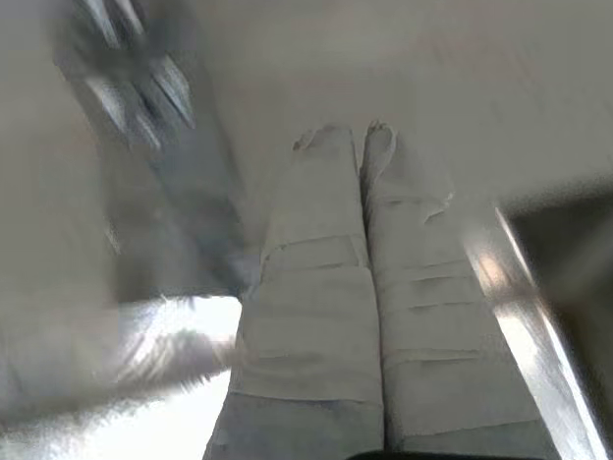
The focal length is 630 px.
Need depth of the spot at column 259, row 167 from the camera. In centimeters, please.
30.3 centimeters

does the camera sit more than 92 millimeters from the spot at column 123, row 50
yes

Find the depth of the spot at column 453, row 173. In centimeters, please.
30.2 centimeters

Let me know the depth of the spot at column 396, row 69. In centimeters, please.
31.2 centimeters

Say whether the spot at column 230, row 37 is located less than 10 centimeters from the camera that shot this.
no

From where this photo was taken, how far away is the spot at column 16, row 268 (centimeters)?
28.3 centimeters

